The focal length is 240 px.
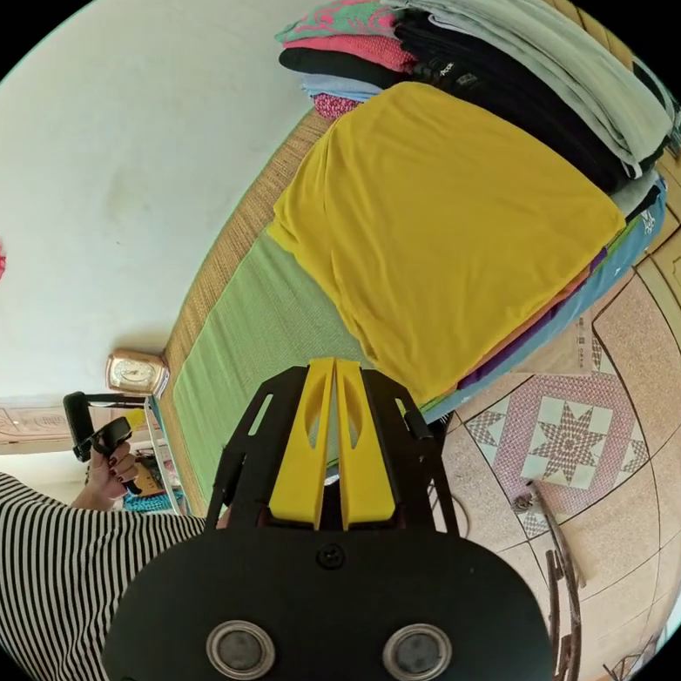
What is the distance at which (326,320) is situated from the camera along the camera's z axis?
69.3cm

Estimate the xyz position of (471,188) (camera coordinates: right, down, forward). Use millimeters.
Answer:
(162, -192, 248)

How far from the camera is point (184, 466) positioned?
48.08 inches

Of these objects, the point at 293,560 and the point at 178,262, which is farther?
the point at 178,262

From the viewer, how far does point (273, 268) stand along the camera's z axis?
839 millimetres

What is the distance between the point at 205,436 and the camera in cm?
104.7

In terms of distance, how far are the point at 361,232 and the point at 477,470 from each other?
1.196 meters

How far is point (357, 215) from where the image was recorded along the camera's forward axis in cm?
30.8

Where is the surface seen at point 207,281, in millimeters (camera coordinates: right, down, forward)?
(-667, -312, 1114)

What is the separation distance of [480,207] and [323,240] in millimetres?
213

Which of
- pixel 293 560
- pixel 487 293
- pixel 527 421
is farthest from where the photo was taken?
pixel 527 421

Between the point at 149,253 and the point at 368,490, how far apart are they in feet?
4.336

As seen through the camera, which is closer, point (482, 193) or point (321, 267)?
point (482, 193)

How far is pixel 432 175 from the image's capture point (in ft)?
0.883

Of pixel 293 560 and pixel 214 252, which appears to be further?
pixel 214 252

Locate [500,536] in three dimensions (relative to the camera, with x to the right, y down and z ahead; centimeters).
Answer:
(84.1, 96.4, 82.5)

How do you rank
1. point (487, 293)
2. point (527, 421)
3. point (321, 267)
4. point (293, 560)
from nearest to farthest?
1. point (293, 560)
2. point (487, 293)
3. point (321, 267)
4. point (527, 421)

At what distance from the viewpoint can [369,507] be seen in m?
0.056

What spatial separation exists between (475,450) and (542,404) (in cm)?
38.1

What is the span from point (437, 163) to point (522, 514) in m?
1.412

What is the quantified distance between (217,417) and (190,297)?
2.319 ft

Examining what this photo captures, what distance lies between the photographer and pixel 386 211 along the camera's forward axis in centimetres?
28.9

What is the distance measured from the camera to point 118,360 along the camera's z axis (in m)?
1.119
